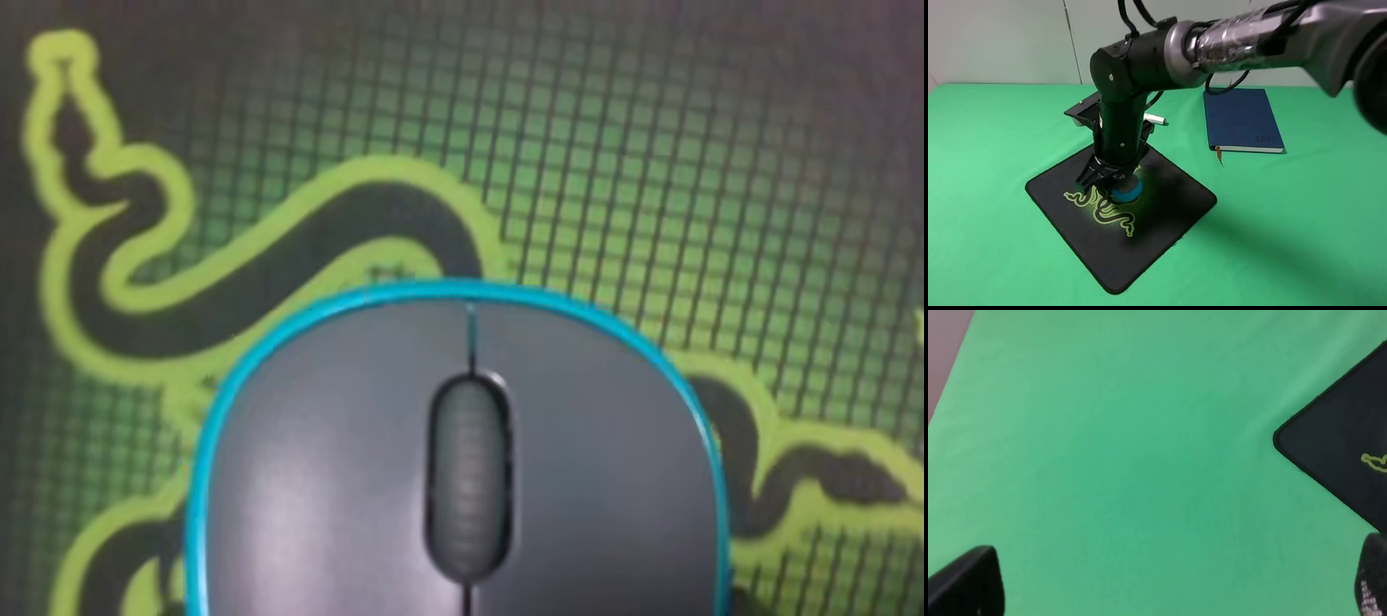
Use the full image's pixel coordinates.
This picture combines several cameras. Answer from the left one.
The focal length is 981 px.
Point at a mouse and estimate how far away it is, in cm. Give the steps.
Position in the image: (457, 534)
Opposite edges: (186, 528), (727, 528)
Apparent size = 727 - 186 = 541 px
Physical size ≈ 5.7 cm
Depth = focal length * physical size / apparent size = 981 * 5.7 / 541 = 10.3 cm
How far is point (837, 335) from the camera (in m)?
0.139
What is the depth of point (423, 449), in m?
0.101
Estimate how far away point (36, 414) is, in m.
0.146
